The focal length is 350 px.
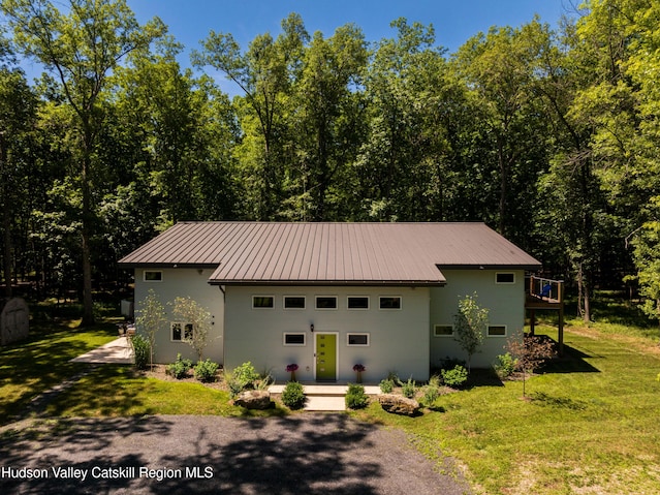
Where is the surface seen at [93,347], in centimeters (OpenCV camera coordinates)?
(-1202, 509, 1771)

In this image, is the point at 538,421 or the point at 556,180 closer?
the point at 538,421

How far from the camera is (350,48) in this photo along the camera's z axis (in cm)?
2601

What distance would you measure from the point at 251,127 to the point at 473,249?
22.7 metres

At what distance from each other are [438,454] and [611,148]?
18.3 m

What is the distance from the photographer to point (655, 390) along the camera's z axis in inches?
503

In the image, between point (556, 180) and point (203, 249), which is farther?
point (556, 180)

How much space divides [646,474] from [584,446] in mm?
1296

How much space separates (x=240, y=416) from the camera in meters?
11.1

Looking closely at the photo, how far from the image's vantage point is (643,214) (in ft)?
66.8

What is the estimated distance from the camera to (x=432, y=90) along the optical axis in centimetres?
2659

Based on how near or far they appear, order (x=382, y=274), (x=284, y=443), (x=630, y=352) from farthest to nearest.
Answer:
(x=630, y=352) > (x=382, y=274) > (x=284, y=443)

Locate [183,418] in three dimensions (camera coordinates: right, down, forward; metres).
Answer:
(-4.52, 5.26, 10.75)

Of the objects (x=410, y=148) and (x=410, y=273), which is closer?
(x=410, y=273)

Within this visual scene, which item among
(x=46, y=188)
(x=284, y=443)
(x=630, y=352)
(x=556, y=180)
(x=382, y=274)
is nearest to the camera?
(x=284, y=443)

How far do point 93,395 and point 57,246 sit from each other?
60.3ft

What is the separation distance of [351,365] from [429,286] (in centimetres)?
438

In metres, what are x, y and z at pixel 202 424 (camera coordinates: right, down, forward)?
(-3.79, 5.28, 10.41)

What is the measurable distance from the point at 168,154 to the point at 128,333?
14396mm

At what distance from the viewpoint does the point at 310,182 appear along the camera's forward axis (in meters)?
28.9

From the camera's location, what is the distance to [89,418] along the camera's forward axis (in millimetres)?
10662

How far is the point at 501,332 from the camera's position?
15.3m

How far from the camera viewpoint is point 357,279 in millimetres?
13459
